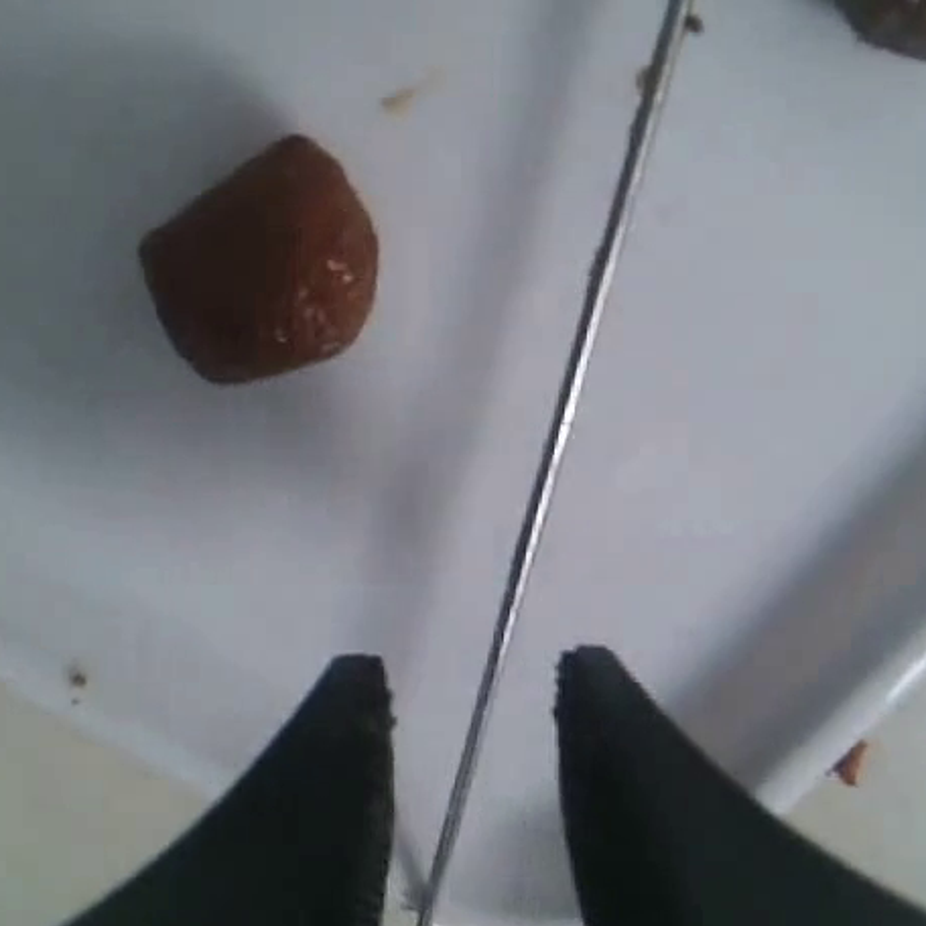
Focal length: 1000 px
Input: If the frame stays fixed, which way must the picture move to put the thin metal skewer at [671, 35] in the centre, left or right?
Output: Left.
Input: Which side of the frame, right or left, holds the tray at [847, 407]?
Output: Right.
